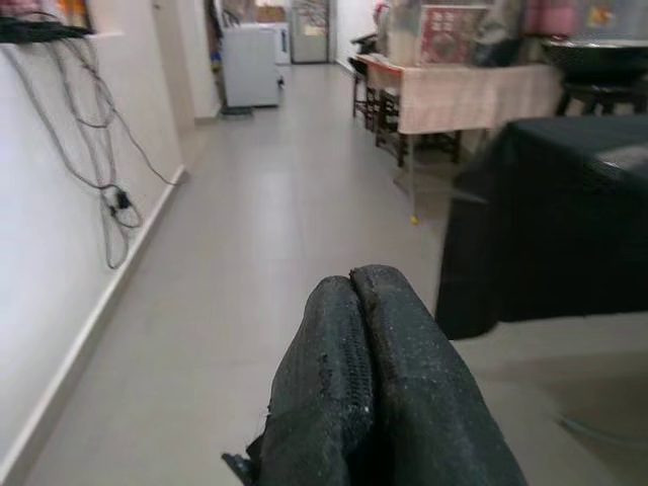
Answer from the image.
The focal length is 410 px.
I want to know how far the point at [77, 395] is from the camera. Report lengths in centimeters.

104.3

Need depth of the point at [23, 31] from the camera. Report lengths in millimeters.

895

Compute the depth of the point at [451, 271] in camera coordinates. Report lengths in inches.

35.0

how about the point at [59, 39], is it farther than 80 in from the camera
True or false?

false

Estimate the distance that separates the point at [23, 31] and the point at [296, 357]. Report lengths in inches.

45.9

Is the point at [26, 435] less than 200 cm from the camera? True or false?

true

